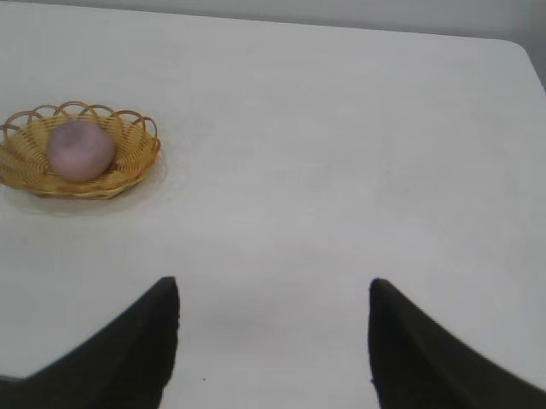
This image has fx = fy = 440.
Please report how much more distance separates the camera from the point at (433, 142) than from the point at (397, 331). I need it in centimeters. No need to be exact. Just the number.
39
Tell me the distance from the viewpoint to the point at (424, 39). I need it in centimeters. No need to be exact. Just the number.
64
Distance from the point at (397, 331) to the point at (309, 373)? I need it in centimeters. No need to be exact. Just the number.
24
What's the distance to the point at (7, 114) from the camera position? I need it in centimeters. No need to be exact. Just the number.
52
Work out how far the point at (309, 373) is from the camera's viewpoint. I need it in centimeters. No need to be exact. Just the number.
32
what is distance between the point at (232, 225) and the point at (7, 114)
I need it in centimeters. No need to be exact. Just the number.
32
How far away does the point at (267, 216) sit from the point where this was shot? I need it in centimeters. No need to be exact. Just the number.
42
